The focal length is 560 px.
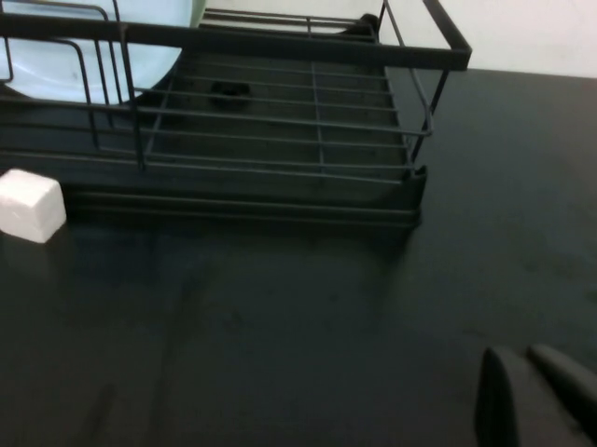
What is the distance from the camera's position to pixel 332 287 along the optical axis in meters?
0.36

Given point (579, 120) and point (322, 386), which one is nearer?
point (322, 386)

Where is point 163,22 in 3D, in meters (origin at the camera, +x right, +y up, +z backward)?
(-0.106, 0.171, -0.455)

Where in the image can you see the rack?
(281, 130)

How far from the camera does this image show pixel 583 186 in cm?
47.6

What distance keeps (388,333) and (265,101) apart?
263 mm

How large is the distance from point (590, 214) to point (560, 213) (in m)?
0.03

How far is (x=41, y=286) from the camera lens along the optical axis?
33.2 centimetres

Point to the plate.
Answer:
(56, 70)

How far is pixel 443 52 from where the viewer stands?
33.7 cm

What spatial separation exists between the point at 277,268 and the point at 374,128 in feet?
0.53

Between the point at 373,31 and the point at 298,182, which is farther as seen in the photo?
the point at 373,31

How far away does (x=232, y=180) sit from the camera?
415mm

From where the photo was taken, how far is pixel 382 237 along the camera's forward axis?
40.0cm

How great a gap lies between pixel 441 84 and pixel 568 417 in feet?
1.13

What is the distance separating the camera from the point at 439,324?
347 mm

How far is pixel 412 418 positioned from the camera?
29.8 cm

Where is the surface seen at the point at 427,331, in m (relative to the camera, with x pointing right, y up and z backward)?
(0.079, -0.058, -0.343)

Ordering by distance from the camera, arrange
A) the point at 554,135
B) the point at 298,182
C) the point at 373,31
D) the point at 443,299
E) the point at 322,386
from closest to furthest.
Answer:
the point at 322,386
the point at 443,299
the point at 298,182
the point at 554,135
the point at 373,31
